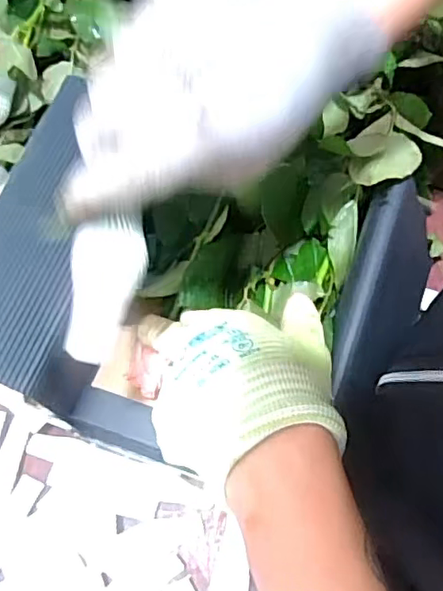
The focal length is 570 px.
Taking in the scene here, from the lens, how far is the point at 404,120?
1.324 feet

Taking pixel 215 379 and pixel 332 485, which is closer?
pixel 332 485

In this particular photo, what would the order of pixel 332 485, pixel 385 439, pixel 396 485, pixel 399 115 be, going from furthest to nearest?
1. pixel 399 115
2. pixel 385 439
3. pixel 396 485
4. pixel 332 485

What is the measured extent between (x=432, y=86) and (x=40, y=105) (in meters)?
0.342

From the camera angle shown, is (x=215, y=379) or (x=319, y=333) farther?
(x=319, y=333)

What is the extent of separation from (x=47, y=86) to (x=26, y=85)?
18 millimetres

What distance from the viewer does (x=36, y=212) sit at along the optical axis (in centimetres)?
37.9

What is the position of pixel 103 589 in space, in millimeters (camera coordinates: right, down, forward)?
(-87, 219, 424)

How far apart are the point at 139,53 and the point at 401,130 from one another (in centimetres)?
23.0

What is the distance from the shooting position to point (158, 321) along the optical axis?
37.2cm

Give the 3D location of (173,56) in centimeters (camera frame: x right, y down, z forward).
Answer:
(-2.0, -9.9, 23.7)

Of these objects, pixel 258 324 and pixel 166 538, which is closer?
pixel 258 324

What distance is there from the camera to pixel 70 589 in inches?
16.95

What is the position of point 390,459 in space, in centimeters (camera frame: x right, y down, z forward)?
(8.5, 8.3, 28.4)

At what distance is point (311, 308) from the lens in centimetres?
34.0

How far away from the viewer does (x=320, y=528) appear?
0.226 metres

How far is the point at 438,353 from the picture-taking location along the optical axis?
0.277 meters

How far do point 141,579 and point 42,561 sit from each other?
0.257 feet

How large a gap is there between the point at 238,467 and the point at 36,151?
0.855 feet

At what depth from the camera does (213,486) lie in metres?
0.257

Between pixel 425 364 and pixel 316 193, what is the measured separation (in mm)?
149

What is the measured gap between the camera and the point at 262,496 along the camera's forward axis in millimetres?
233

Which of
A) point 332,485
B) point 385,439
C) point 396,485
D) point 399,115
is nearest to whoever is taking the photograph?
point 332,485
